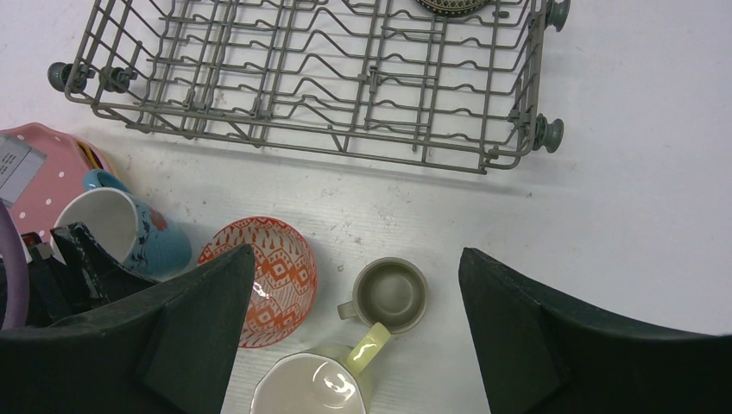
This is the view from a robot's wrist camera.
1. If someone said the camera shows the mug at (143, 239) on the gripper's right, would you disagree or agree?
Disagree.
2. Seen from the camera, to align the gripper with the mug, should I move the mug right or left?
Right.
